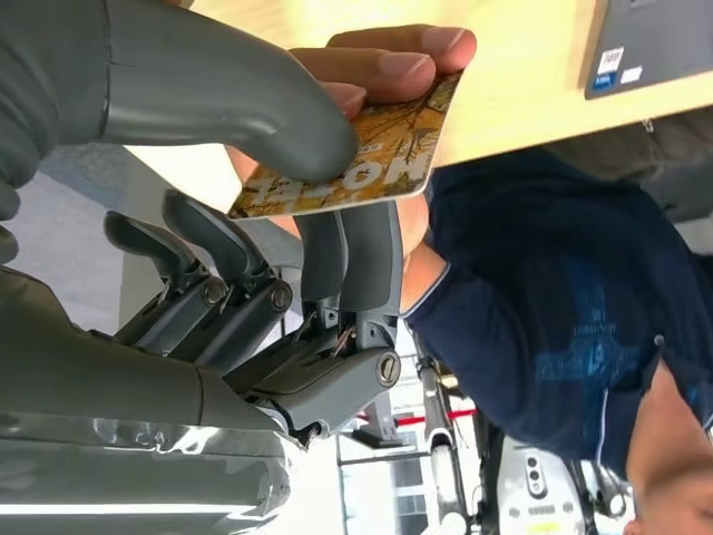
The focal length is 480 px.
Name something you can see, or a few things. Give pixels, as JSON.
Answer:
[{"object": "yellow-brown printed card", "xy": [369, 168]}]

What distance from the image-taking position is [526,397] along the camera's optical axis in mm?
556

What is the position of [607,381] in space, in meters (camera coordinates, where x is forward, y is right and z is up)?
(0.546, 0.290, -0.132)

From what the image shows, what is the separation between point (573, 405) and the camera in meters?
0.550

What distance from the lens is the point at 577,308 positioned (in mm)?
566

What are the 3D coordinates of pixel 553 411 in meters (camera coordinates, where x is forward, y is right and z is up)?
(0.554, 0.230, -0.169)

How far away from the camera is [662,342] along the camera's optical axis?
556 mm

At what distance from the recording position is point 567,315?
0.565 metres

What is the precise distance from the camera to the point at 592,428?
55.0cm

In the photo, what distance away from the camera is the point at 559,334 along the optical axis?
55.9 centimetres

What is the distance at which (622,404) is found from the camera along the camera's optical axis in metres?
0.541
